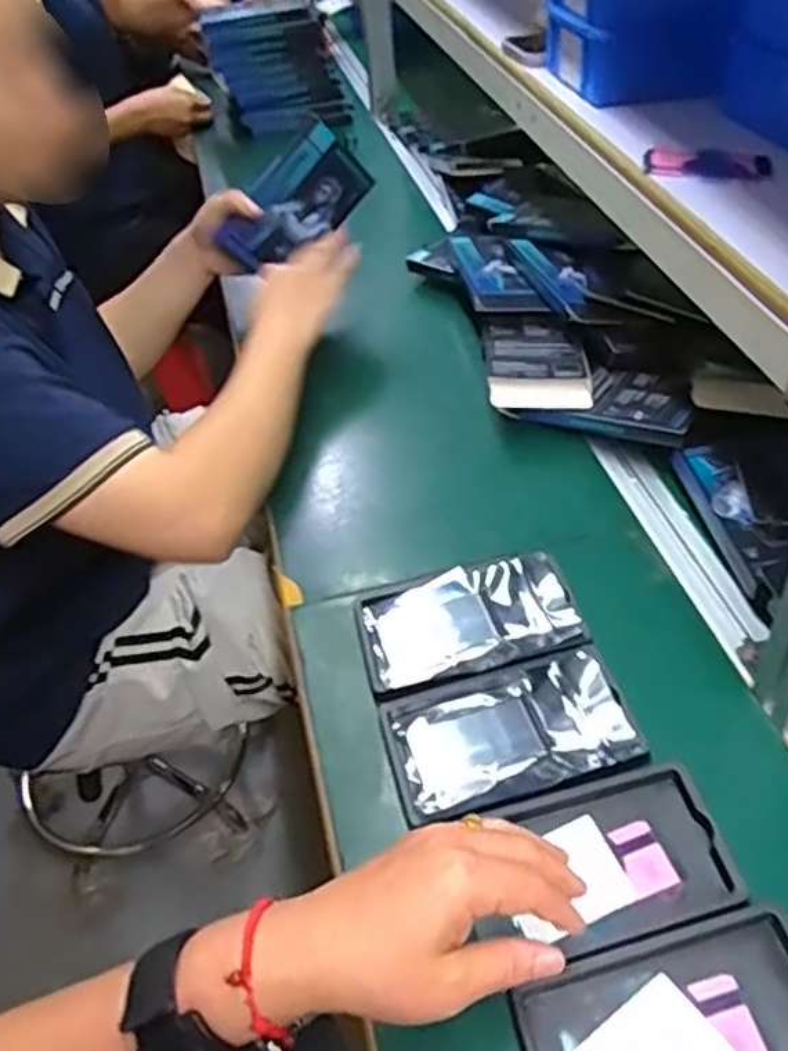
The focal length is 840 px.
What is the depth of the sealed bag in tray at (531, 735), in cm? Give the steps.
Edge pixels: (393, 773), (625, 704)
Real span: about 16.0 cm
Apparent span = sqrt((625 - 393)^2 + (773 - 704)^2) = 242 px
Distance = focal length * real span / apparent span = 840 * 16.0 / 242 = 55.5 cm
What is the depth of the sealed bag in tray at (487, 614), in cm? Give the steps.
Edge pixels: (363, 644), (571, 595)
Real span: about 15.8 cm
Apparent span = sqrt((571 - 363)^2 + (644 - 595)^2) = 214 px
Distance = focal length * real span / apparent span = 840 * 15.8 / 214 = 62.0 cm
